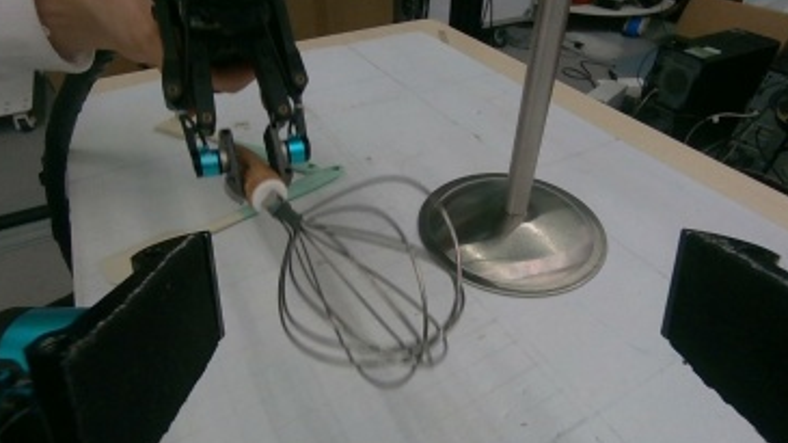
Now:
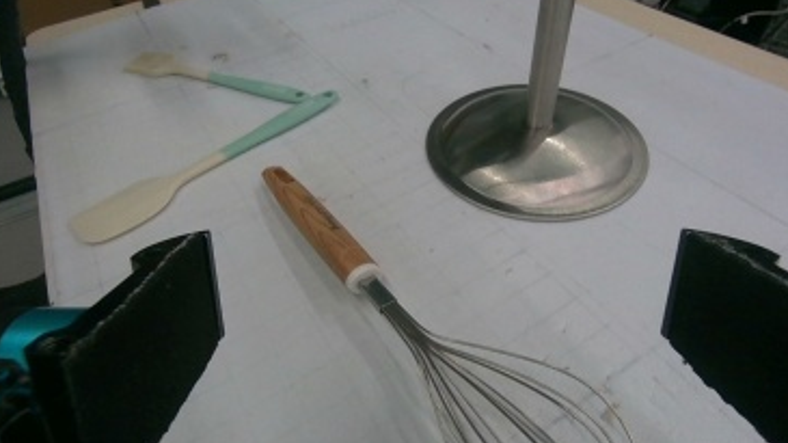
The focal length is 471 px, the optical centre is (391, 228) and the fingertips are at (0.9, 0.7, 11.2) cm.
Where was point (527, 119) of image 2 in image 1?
[506, 205]
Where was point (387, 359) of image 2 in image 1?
[374, 405]
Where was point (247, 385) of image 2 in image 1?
[249, 420]
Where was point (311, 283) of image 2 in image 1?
[313, 334]
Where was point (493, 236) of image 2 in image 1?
[470, 306]
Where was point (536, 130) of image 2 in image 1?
[512, 216]
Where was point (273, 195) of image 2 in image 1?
[281, 254]
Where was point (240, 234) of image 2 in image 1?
[251, 286]
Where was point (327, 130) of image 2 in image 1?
[332, 200]
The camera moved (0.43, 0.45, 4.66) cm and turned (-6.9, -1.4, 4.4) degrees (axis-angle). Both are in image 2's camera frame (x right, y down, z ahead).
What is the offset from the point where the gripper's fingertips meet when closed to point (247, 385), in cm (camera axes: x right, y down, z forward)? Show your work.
Same point in image 1: (249, 420)
Lens distortion: small
Without the rotation = (249, 420) rotated by (6.9, 1.4, -4.4) degrees = (279, 365)
Disparity in x = 279 − 247 = 32 px
Pixels from centre = 279 − 391 = -112 px
Depth = (focal length × move right − pixels from centre × move ahead) / disparity = (471 × 0.43 − (-112) × 4.66) / 32 = (202.53 − (-521.92)) / 32 = 724.45 / 32 = 22.6 cm
Right of the camera = (x − centre x) × depth / focal length = (247 − 391) × 22.6 / 471 = -6.9 cm
Down from the camera = (y − centre y) × depth / focal length = (385 − 228) × 22.6 / 471 = 7.5 cm
From the fingertips = (right, down, depth) − fingertips = (-6.9, 7.5, 22.6) − (0.9, 0.7, 11.2) = (-7.8, 6.8, 11.4) cm
Is that point where the fingertips would close? no
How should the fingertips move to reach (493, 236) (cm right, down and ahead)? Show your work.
Same point in image 1: (470, 306)
Lens distortion: small
Without the rotation = (470, 306) rotated by (6.9, 1.4, -4.4) degrees = (484, 242)
Disparity in x = 484 − 493 = -9 px, too small to triangulate
Depth ≈ 27.1 cm
Right of the camera = (x − centre x) × depth / focal length = (493 − 391) × 27.1 / 471 = 5.9 cm
Down from the camera = (y − centre y) × depth / focal length = (236 − 228) × 27.1 / 471 = 0.5 cm
From the fingertips = (right, down, depth) − fingertips = (5.9, 0.5, 27.1) − (0.9, 0.7, 11.2) = (5.0, -0.2, 15.9) cm
Is that point where the fingertips would close? no
